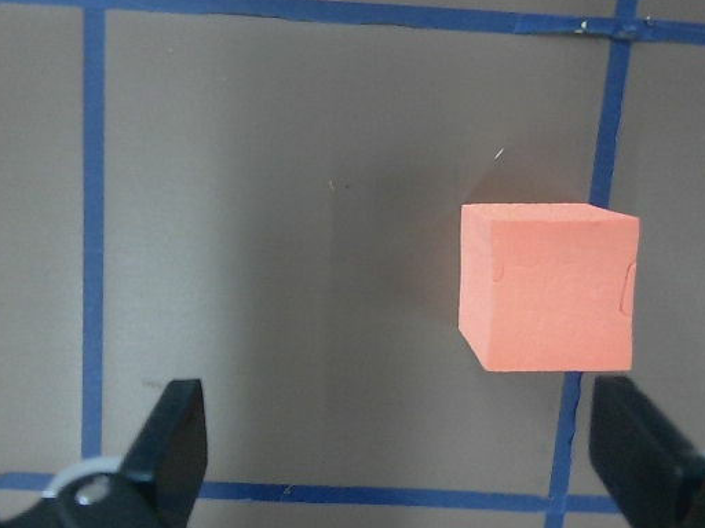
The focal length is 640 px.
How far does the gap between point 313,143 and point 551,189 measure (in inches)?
4.58

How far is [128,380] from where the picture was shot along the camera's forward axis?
1.063 feet

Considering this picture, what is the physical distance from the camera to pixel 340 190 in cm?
30.8

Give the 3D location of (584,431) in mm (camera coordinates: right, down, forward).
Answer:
(119, 86, 334)

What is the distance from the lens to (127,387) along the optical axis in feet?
1.065

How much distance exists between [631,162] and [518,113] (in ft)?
0.197

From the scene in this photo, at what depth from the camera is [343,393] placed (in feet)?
1.074

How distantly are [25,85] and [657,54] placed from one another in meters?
0.295

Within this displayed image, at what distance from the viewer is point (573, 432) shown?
334 millimetres

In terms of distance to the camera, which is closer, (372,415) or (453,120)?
(453,120)

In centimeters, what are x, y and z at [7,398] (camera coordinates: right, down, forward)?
(-17.3, 6.7, 32.5)

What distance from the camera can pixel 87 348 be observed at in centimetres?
32.1

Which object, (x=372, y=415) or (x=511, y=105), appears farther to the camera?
(x=372, y=415)

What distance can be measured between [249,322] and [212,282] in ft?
0.088

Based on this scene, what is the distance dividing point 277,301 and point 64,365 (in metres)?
0.111

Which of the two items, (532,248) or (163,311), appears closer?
(532,248)

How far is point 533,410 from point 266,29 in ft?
0.750

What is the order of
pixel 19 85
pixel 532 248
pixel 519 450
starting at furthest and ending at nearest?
pixel 519 450, pixel 19 85, pixel 532 248

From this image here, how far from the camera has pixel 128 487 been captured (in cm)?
10.6

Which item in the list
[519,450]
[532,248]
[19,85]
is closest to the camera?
[532,248]

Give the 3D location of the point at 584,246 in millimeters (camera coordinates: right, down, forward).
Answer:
(92, -7, 255)

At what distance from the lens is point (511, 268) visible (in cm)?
25.6

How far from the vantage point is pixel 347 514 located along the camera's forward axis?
1.116 ft
